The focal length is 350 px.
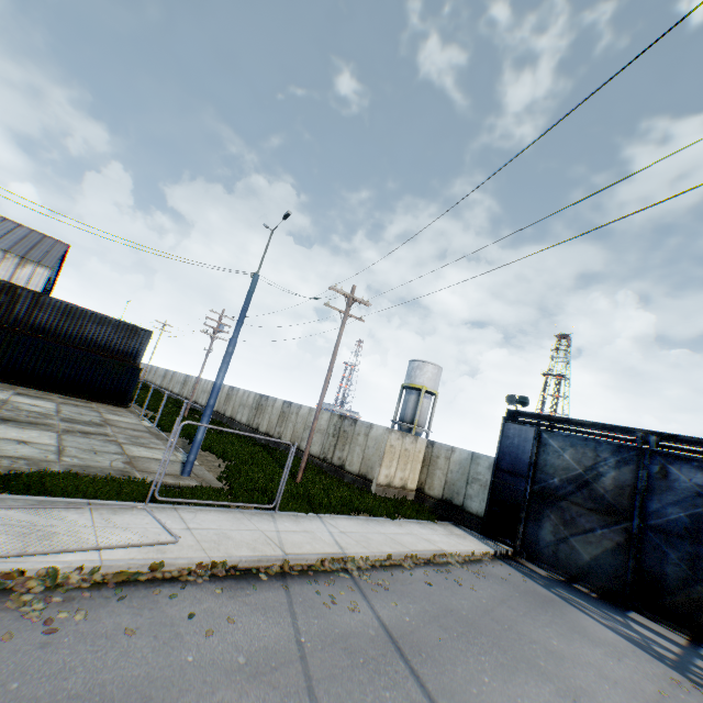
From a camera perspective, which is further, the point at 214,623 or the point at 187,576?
the point at 187,576

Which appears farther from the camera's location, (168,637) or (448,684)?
(448,684)

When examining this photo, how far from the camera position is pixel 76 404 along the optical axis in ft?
67.3

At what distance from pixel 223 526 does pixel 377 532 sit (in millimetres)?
5581

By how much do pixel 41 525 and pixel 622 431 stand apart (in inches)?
727

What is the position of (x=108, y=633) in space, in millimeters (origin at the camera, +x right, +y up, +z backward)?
(-3212, -3720, -4641)

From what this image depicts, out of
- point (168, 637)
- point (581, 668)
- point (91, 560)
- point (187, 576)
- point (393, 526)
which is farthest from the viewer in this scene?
point (393, 526)

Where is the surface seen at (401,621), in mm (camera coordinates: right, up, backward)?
(1006, -5427, -7074)

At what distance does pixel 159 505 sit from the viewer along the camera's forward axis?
892 cm

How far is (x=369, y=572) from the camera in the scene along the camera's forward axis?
901cm

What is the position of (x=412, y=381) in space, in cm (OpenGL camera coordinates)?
(712, -353, -4103)

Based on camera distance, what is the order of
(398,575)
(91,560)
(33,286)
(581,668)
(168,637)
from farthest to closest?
(33,286) > (398,575) > (581,668) > (91,560) > (168,637)

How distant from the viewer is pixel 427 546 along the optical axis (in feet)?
39.7

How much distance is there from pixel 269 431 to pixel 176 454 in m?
12.0

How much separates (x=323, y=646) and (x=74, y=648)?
3401 mm

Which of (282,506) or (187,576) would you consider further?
(282,506)

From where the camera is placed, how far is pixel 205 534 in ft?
26.3

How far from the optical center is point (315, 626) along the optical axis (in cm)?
608

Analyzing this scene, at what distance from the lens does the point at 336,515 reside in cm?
1270

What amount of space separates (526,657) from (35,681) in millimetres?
8077

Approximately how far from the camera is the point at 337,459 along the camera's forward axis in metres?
20.5

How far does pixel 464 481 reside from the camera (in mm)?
17984

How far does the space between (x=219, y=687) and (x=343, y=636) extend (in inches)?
94.3
